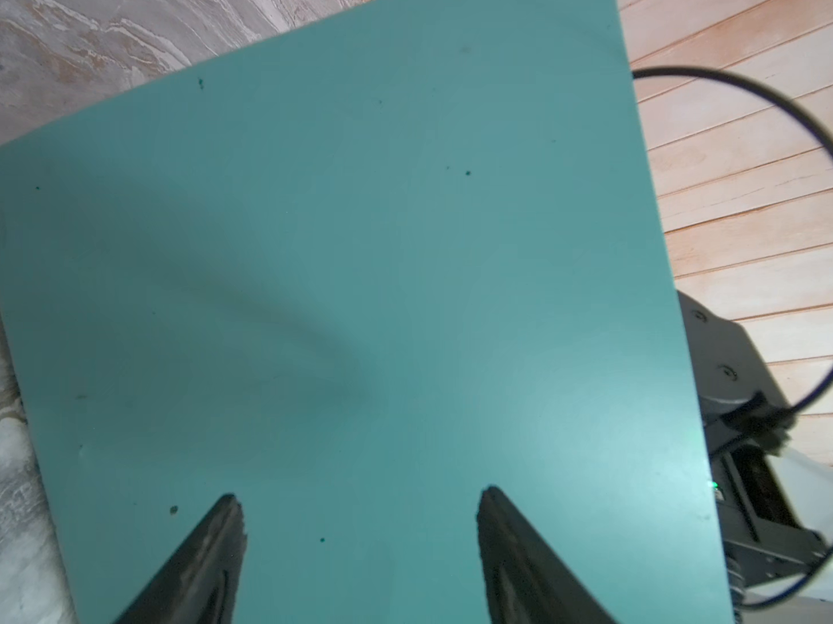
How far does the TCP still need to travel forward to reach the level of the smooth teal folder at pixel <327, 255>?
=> about 0.05 metres
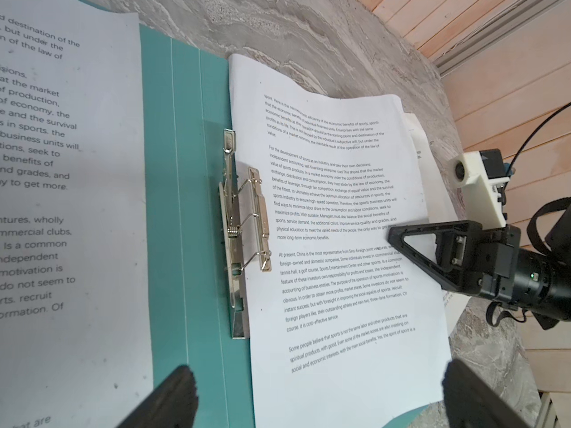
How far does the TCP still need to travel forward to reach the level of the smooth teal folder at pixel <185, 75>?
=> about 0.18 metres
